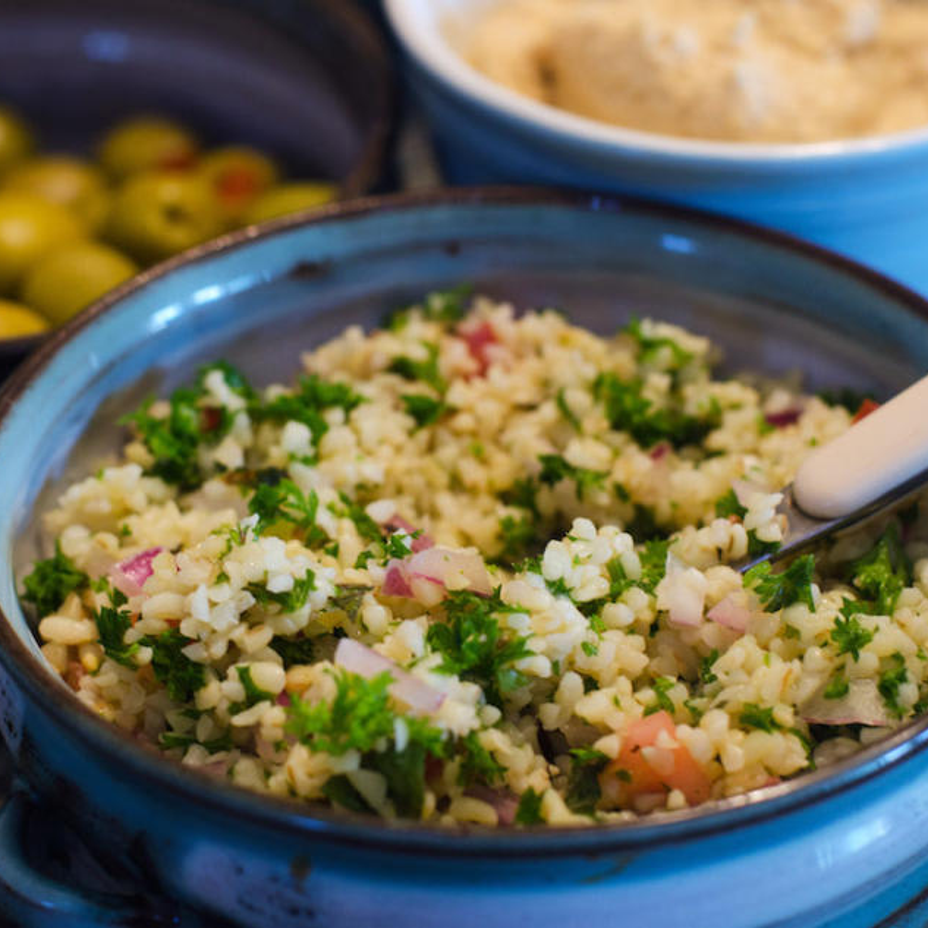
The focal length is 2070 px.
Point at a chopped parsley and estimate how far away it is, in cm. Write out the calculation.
Pixel: (186, 427)
Endpoints: (150, 472), (233, 368)
Apparent size = √((233 - 150)² + (472 - 368)²) = 133 px
True size ≈ 1.9 cm
Depth = focal length × true size / apparent size = 2070 × 1.9 / 133 = 29.6 cm
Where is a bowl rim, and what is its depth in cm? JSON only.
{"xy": [491, 839], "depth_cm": 21.6}
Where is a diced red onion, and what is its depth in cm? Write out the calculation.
Pixel: (383, 664)
Endpoints: (337, 645), (439, 705)
Apparent size = √((439 - 337)² + (705 - 645)²) = 118 px
True size ≈ 1.4 cm
Depth = focal length × true size / apparent size = 2070 × 1.4 / 118 = 24.6 cm
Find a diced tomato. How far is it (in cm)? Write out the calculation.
Pixel: (651, 774)
Endpoints: (609, 764), (704, 773)
Apparent size = √((704 - 609)² + (773 - 764)²) = 95 px
True size ≈ 1.1 cm
Depth = focal length × true size / apparent size = 2070 × 1.1 / 95 = 24.0 cm
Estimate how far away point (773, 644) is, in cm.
25.5
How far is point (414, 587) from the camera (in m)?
0.26
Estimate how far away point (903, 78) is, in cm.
34.9
